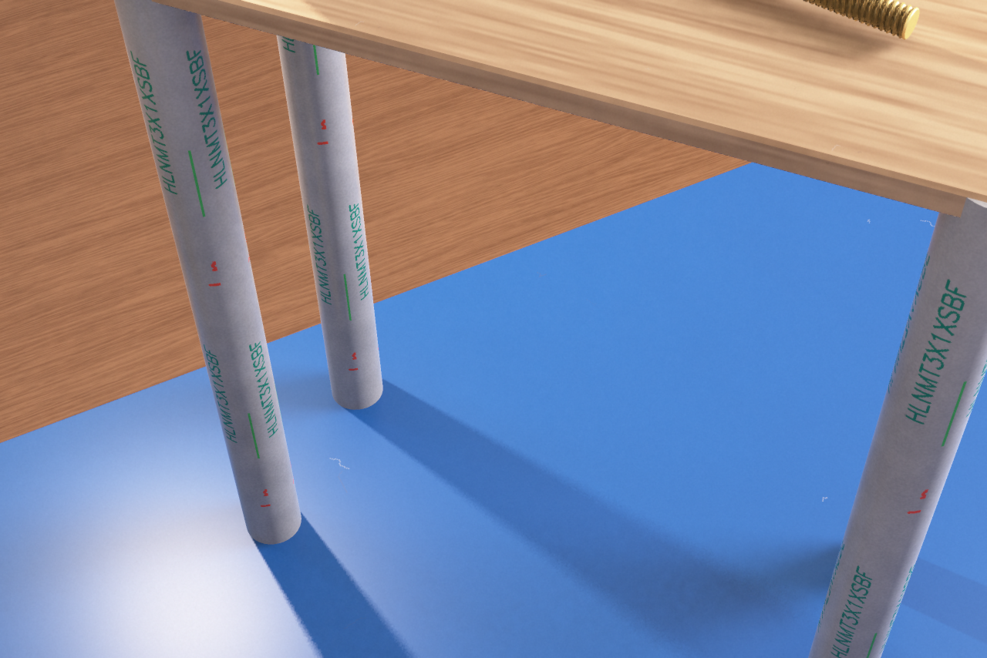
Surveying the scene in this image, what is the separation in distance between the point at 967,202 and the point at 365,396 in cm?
32.7

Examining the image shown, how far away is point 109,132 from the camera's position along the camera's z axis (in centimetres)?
203.3

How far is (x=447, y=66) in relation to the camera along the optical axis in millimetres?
347

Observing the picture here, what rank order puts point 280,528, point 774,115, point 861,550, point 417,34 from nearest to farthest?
point 774,115
point 417,34
point 861,550
point 280,528

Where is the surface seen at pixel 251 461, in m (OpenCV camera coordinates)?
(-0.085, 0.047, 0.519)

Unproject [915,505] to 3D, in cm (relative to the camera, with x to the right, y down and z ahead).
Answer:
(11.2, 4.7, 38.9)

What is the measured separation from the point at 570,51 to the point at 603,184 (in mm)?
1613

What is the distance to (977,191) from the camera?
12.27 inches

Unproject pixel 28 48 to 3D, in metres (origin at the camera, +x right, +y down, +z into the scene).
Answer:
(-0.684, -0.413, 2.161)

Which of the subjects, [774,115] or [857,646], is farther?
[857,646]

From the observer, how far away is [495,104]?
206.1 centimetres

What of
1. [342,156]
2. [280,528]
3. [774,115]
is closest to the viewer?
[774,115]

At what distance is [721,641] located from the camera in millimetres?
529

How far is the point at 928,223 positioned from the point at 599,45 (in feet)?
1.199

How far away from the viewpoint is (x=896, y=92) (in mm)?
334

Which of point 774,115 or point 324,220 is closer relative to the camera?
point 774,115

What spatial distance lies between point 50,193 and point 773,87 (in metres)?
1.749

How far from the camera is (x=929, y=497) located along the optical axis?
38.8cm

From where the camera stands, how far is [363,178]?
1.964 metres

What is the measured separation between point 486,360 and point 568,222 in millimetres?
1297

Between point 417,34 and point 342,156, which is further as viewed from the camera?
point 342,156

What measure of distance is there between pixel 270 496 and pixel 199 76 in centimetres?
19.1

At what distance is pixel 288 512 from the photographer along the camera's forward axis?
0.549 metres
